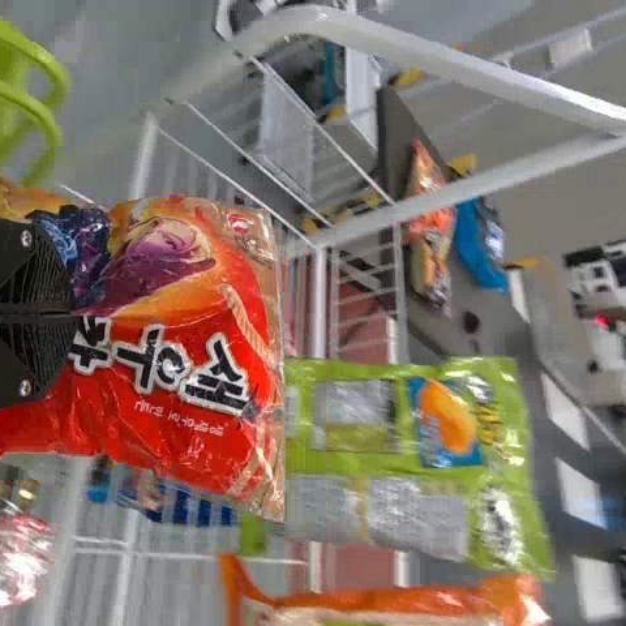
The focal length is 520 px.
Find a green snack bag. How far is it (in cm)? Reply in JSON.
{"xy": [406, 455], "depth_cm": 37.9}
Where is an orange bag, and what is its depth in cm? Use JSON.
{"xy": [505, 600], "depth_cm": 32.8}
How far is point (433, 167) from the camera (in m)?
1.47
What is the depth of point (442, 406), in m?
0.39
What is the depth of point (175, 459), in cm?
19.9
